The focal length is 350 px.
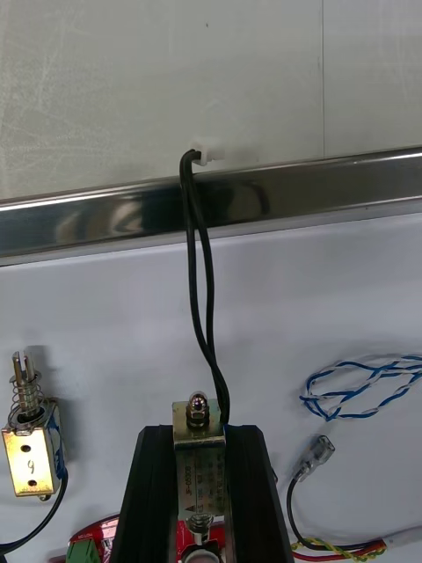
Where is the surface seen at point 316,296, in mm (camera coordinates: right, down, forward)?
(40, 8, 121)

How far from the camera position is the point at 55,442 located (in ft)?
0.389

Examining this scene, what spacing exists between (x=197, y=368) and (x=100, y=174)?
7.3 centimetres

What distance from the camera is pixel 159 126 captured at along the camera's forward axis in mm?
99

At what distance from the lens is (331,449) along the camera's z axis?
140 mm

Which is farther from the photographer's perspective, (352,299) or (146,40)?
(352,299)

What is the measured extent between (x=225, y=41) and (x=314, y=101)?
0.030m

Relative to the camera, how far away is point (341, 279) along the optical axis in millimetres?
120

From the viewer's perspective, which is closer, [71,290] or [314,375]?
[71,290]

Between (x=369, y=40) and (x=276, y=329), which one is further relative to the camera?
(x=276, y=329)

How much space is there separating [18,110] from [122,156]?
0.030 metres

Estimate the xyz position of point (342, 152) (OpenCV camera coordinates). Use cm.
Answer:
(4.3, -3.7, 10.6)

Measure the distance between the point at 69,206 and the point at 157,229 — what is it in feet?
0.081

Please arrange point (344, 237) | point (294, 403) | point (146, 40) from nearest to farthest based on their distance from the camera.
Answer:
point (146, 40) → point (344, 237) → point (294, 403)

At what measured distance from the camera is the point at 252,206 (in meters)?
0.099

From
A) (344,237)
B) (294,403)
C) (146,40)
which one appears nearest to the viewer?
(146,40)

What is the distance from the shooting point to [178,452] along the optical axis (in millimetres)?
91

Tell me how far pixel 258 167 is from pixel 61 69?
6.0cm

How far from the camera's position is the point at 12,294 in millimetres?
109

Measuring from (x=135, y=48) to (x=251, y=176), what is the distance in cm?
4.6

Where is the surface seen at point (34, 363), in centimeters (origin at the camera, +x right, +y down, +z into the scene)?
(-5.8, 3.1, 11.8)

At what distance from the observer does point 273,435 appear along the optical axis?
0.461 feet

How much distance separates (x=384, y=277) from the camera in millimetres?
121
